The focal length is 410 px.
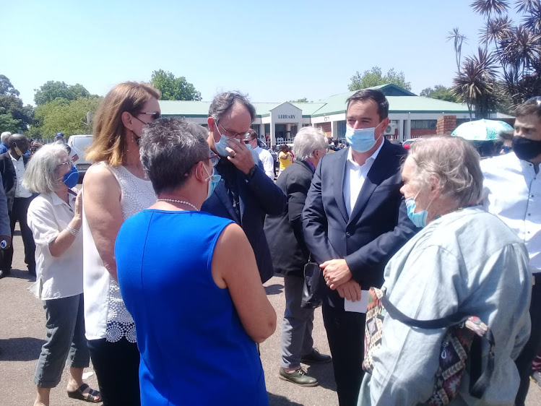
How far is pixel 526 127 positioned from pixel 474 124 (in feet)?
8.30

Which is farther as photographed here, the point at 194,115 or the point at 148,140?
the point at 194,115

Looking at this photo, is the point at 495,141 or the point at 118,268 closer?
the point at 118,268

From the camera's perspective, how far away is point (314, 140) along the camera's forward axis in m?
3.79

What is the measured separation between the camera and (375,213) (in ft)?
8.17

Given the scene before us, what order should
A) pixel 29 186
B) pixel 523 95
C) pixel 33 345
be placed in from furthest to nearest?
pixel 523 95 → pixel 33 345 → pixel 29 186

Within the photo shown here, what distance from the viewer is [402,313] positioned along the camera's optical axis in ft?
4.84

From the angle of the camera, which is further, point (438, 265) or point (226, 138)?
point (226, 138)

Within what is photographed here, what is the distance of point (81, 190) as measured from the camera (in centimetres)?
225

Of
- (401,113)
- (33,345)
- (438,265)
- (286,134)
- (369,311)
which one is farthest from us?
(286,134)

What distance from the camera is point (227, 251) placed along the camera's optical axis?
1.34 metres

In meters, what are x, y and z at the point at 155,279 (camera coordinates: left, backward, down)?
(0.38, -1.35, 0.25)

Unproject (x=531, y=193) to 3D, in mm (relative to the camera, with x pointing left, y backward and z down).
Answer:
(-1648, -2606, -62)

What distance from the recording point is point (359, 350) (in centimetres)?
257

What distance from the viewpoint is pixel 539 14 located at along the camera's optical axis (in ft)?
63.9

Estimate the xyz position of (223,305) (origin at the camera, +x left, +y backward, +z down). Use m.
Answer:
(0.16, -1.38, 0.34)

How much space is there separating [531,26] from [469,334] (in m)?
23.6

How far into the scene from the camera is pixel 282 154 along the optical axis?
12117 mm

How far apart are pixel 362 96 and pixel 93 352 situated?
217 centimetres

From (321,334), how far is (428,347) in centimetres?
323

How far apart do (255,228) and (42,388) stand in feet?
6.80

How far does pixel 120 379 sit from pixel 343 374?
53.6 inches

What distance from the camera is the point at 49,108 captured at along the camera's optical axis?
2155 inches
